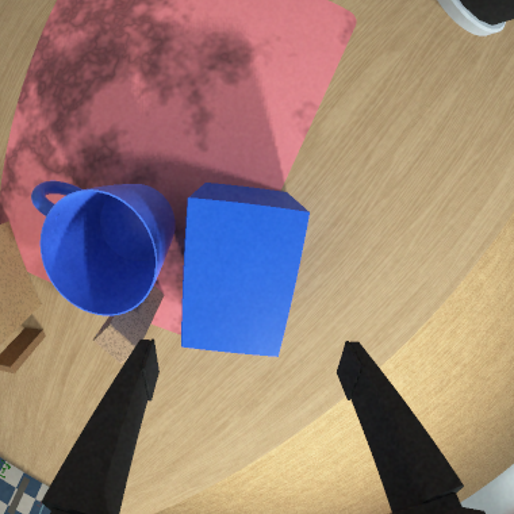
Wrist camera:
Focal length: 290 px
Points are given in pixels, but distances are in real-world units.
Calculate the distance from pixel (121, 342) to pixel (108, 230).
4.0 in.
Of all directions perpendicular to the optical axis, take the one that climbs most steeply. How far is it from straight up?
70 degrees.
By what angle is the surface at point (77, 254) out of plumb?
5 degrees.
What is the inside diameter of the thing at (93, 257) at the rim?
3.1 in.
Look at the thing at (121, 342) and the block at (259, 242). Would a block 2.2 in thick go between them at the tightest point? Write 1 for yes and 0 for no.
0
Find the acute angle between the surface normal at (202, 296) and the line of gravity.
0 degrees.
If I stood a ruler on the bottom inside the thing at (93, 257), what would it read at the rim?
3.1 in.
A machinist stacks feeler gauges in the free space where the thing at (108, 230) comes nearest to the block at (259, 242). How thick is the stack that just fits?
0.6 in.
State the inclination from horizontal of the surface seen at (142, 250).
0 degrees.
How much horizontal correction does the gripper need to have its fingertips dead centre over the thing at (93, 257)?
3.7 in.
